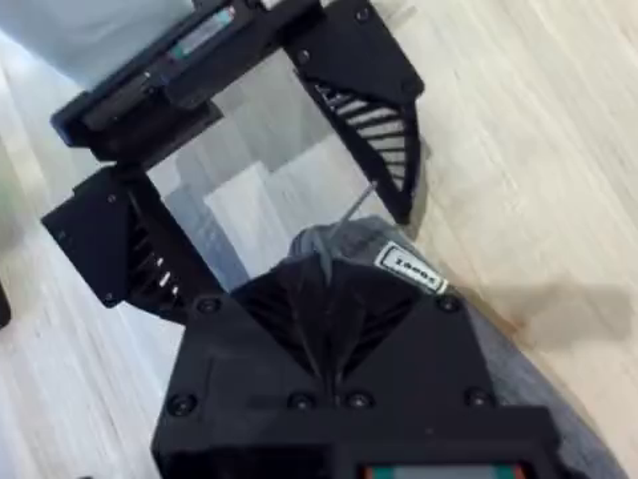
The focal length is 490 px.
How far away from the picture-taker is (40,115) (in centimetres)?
34.3

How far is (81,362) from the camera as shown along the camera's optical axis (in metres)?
0.322

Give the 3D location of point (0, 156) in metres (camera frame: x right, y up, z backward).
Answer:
(-0.225, 0.059, -0.346)

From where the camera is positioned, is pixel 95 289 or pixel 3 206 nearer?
pixel 95 289

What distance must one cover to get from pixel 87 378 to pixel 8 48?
0.796 feet

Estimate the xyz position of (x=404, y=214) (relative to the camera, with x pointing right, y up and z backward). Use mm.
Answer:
(41, 12, -233)

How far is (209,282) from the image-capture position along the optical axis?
9.43 inches

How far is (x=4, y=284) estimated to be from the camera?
0.337 meters

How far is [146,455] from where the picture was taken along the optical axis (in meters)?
0.309

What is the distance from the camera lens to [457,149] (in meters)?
0.293

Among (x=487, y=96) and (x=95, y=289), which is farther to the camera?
(x=487, y=96)

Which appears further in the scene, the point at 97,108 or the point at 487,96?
the point at 487,96

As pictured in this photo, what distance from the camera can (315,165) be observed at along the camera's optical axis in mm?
307

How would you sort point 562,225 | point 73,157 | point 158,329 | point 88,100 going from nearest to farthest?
point 88,100 < point 562,225 < point 158,329 < point 73,157

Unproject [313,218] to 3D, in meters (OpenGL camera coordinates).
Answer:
(-0.004, 0.013, -0.304)

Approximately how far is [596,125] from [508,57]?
0.065 metres

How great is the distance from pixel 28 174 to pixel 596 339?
37.8 cm

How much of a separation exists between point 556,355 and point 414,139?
0.156 metres

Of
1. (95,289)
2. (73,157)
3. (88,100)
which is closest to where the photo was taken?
(88,100)

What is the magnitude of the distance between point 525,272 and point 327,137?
0.144m

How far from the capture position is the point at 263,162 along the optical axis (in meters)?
0.313

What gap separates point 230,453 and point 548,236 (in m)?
0.237

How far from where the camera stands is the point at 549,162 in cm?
28.3
